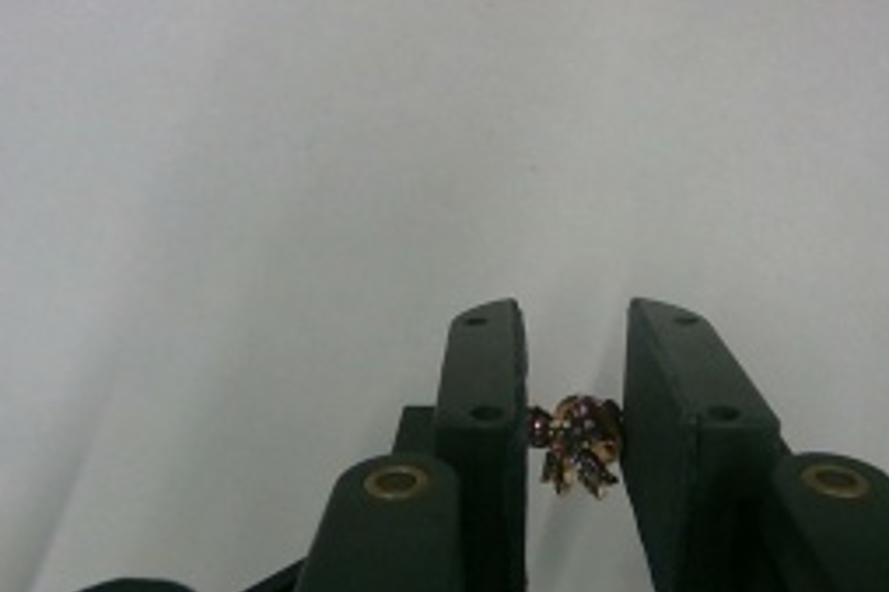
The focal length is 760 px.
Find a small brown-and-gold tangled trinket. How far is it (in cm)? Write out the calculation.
Position in the image: (579, 432)
Edge pixels: (575, 397), (575, 478)
Size in pixels = 478 − 397 = 81 px
Real size ≈ 1.3 cm
Depth = focal length × real size / size in pixels = 760 × 1.3 / 81 = 12.2 cm
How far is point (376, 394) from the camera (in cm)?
13.5
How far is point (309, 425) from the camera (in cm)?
13.4
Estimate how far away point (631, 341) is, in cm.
11.4
